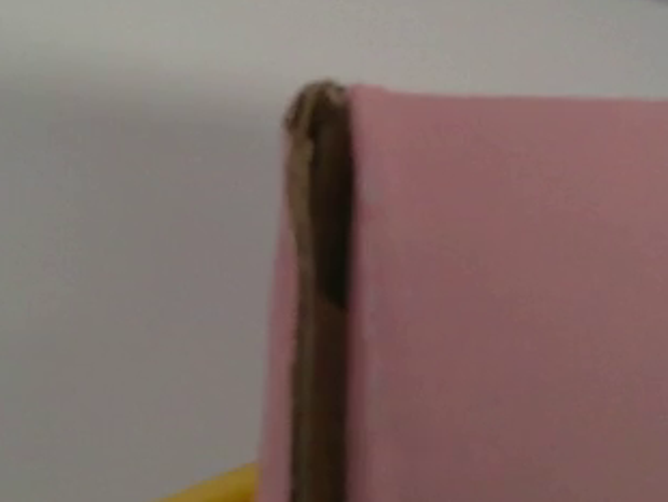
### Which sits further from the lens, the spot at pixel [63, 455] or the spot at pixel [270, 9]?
The spot at pixel [270, 9]

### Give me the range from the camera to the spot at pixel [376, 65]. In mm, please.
Approximately 425 mm

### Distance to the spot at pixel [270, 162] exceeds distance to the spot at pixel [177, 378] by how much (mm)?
Approximately 75 mm

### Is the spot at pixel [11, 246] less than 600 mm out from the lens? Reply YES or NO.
YES

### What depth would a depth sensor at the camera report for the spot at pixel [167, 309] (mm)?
Approximately 290 mm

